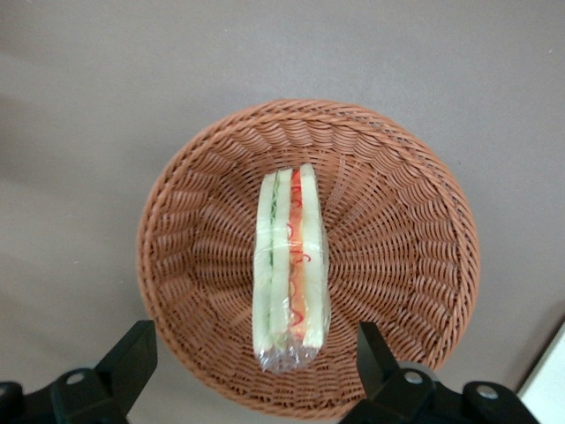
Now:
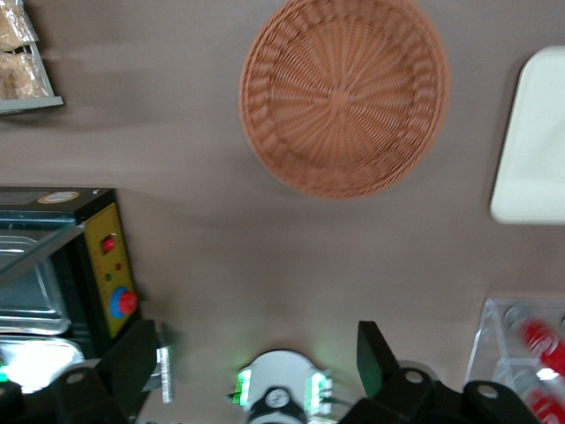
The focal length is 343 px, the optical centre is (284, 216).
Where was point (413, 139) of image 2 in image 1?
hidden
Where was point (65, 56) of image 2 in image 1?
out of view
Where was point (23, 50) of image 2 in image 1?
out of view
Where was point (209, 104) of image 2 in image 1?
[111, 190]
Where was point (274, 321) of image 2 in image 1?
out of view
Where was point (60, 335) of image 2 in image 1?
out of view
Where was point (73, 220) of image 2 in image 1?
out of view
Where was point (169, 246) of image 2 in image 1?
out of view
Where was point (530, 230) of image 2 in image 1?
out of view
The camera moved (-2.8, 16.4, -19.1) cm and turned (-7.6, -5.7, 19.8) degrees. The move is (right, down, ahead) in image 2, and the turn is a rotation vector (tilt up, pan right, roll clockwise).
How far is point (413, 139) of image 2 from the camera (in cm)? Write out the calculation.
Same point in image 1: hidden, so can't triangulate
Estimated depth ≈ 51.4 cm
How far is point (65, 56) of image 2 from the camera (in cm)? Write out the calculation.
Same point in image 1: out of view, so can't triangulate
Estimated depth ≈ 54.1 cm
